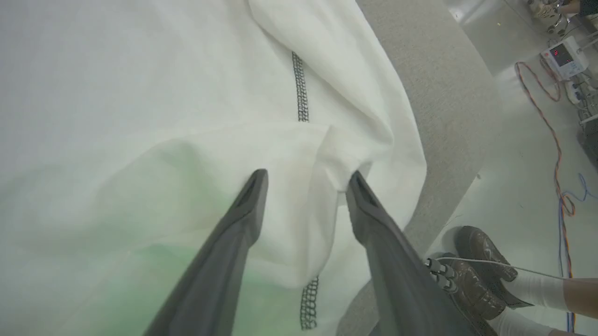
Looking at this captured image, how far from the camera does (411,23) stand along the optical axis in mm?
272

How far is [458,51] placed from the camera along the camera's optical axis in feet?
0.97

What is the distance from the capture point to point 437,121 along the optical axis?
23.9 centimetres

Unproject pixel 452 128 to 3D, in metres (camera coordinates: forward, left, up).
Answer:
(0.244, -0.167, 0.034)

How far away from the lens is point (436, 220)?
205mm

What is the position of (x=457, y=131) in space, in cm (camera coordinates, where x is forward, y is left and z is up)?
(24.5, -17.4, 3.1)

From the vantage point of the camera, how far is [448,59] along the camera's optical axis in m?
0.28

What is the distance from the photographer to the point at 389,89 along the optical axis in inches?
8.20

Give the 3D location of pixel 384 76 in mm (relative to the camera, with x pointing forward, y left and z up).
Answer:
(210, -80, 77)

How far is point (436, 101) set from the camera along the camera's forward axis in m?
0.25

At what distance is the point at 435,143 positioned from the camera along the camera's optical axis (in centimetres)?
22.7

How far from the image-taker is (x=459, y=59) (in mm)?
290
